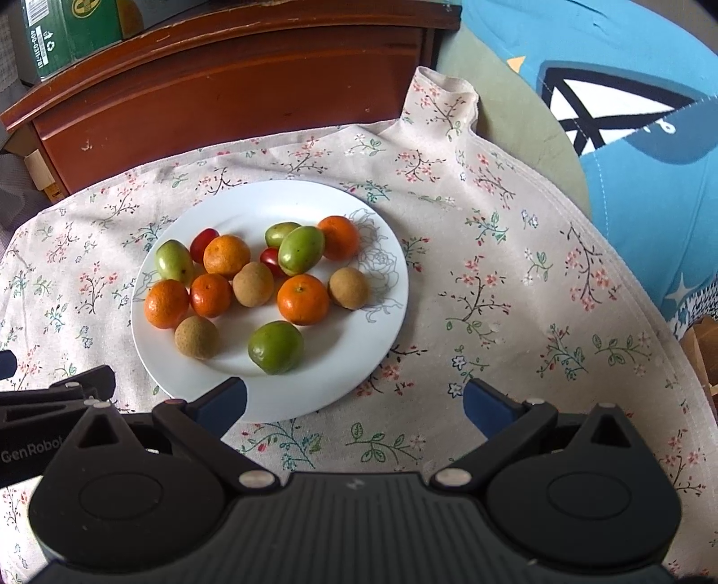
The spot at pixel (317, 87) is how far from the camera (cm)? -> 28.6
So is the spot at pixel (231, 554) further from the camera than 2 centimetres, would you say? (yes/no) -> yes
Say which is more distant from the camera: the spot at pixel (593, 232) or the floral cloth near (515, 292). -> floral cloth near (515, 292)
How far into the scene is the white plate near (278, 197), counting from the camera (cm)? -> 27.3
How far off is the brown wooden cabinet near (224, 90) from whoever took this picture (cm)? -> 26.0
